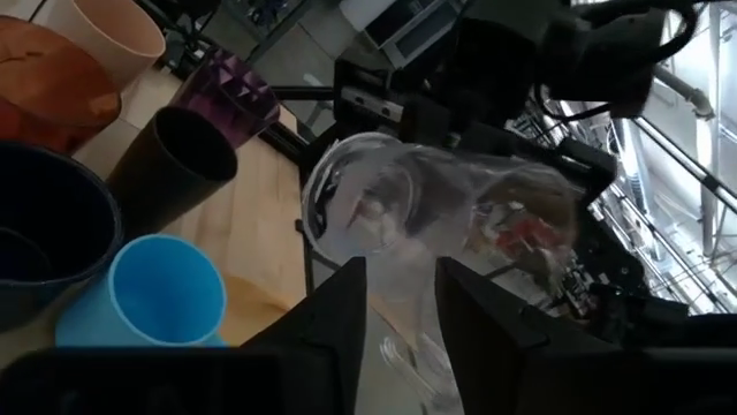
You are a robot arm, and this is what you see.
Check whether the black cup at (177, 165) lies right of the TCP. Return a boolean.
false

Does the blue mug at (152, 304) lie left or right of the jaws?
For the blue mug at (152, 304), it's left.

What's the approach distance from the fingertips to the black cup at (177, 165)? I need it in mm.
It's 175 mm.

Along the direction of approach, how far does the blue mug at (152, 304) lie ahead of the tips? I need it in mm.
168 mm forward.

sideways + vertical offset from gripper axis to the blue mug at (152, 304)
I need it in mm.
The gripper should go 194 mm left and 125 mm down.

